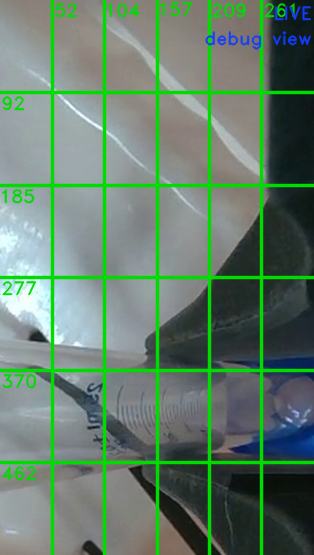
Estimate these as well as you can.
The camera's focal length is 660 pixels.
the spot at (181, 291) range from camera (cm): 26.5
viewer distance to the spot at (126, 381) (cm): 11.4
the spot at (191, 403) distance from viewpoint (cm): 12.2
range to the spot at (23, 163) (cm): 21.4
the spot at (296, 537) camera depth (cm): 6.1
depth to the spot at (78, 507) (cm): 27.7
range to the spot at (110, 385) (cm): 11.0
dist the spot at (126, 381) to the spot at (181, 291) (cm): 15.2
